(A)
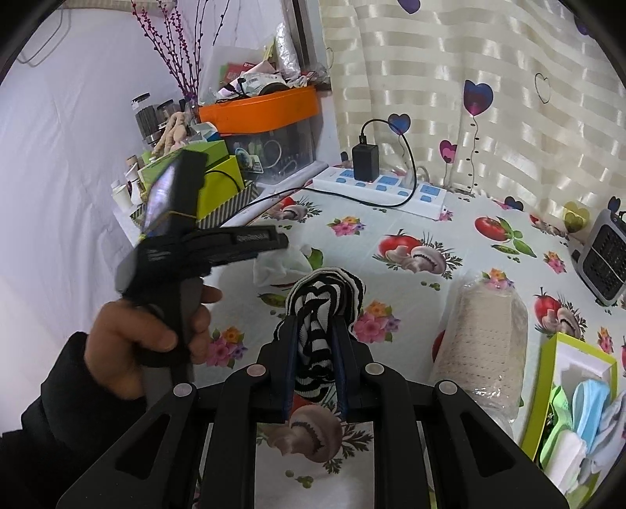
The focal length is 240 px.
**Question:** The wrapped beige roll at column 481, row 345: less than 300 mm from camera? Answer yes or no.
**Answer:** yes

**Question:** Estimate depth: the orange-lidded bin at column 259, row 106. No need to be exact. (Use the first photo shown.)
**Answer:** 382 mm

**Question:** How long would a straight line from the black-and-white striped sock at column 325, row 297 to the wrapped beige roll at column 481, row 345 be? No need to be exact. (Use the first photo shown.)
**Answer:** 132 mm

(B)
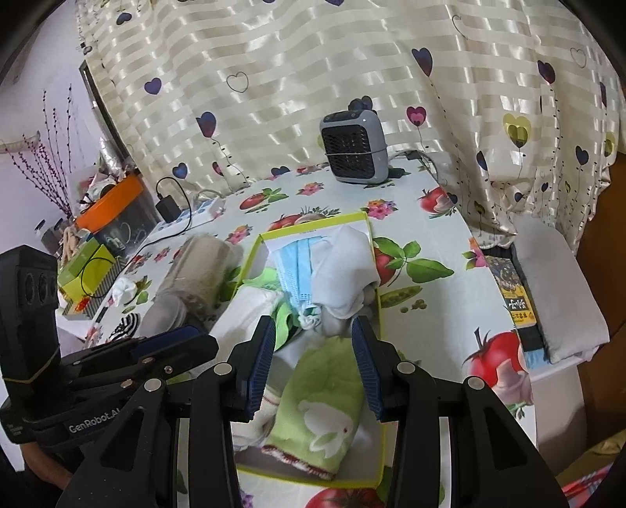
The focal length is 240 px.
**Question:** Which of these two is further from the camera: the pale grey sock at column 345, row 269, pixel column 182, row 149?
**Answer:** pixel column 182, row 149

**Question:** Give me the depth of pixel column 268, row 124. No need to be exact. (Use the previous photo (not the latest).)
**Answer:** 416 mm

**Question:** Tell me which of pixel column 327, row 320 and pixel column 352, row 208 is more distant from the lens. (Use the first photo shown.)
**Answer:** pixel column 352, row 208

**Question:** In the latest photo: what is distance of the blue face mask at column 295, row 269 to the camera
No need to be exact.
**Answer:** 236 mm

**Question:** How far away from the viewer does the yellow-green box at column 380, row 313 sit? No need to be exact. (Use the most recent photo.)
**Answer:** 182 mm

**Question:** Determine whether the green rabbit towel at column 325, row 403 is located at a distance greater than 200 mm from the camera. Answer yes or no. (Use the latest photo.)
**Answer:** no

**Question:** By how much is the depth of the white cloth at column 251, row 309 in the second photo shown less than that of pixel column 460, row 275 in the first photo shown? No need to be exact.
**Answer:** 65 mm

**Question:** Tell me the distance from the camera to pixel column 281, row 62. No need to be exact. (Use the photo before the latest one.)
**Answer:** 411 mm

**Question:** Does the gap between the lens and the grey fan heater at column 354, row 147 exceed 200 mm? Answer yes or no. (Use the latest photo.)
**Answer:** yes

